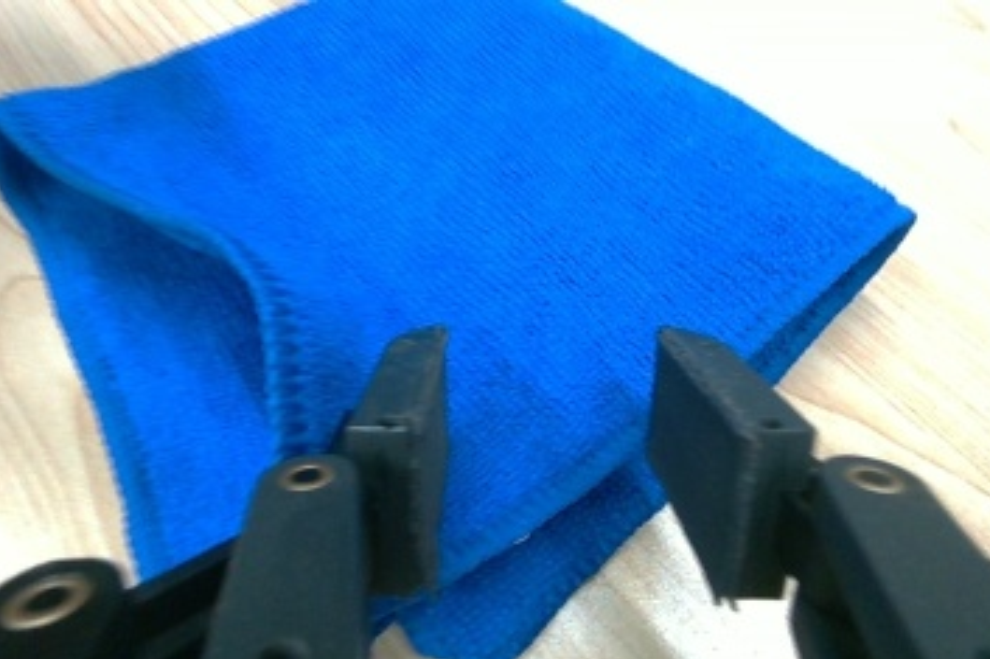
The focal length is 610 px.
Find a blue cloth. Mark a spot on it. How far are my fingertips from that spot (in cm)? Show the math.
Where the fingertips would meet: pixel (546, 371), depth ≈ 11.2 cm
Blue cloth: pixel (382, 169), depth ≈ 14.5 cm
Forward = object depth - fingertip depth = 14.5 - 11.2 = 3.3 cm
Right of the fingertips ≈ -3.6 cm
Down from the fingertips ≈ -4.6 cm
Total distance = √(forward² + right² + down²) = √(3.3² + (-3.6)² + (-4.6)²) = 6.7 cm
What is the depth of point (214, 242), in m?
0.110
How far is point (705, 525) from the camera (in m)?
0.075
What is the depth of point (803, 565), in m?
0.064
